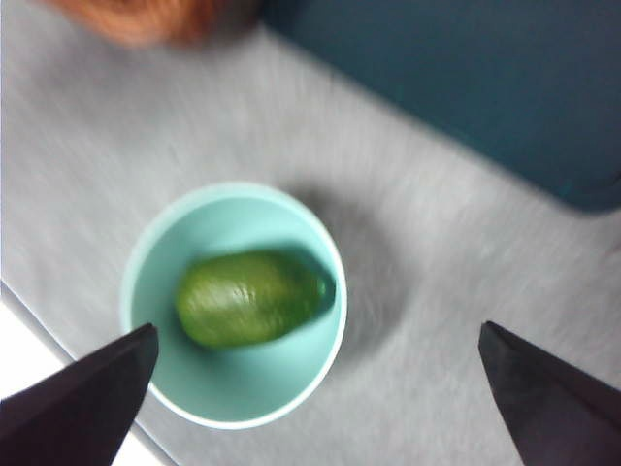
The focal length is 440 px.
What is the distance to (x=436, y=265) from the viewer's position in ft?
0.838

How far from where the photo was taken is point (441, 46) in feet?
0.912

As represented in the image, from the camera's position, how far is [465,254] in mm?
252

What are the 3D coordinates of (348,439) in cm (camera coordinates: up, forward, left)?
(-11.8, 24.9, -1.7)

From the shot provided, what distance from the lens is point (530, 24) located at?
10.51 inches

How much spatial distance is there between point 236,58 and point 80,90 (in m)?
0.131

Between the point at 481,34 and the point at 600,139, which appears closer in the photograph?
the point at 600,139

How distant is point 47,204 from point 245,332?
0.677 ft

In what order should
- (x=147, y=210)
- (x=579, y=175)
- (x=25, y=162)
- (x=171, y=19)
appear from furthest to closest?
(x=25, y=162) → (x=147, y=210) → (x=171, y=19) → (x=579, y=175)

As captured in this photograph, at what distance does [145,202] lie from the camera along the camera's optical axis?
309 millimetres

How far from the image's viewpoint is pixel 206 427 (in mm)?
270

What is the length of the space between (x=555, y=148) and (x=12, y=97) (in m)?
0.407

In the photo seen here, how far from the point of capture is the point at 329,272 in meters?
0.249

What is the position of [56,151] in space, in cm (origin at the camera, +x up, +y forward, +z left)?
(6.1, 33.6, 20.0)

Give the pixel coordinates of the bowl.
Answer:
(228,380)

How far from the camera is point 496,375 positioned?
0.365 feet

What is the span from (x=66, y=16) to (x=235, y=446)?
362 mm

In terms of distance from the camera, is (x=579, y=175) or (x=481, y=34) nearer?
(x=579, y=175)
